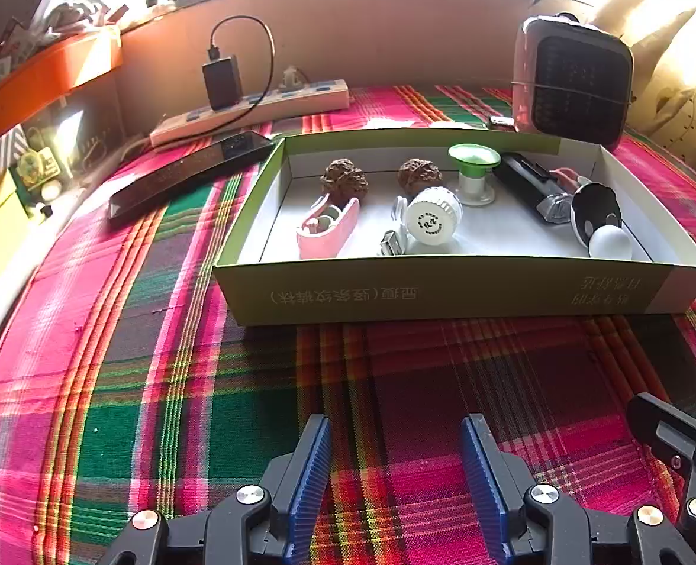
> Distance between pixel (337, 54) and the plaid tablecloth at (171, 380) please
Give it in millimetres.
533
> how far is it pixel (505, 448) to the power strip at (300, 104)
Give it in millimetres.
412
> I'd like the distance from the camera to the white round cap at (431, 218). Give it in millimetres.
179
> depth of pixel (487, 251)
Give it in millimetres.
184
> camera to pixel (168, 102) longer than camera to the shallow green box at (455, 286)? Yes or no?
Yes.
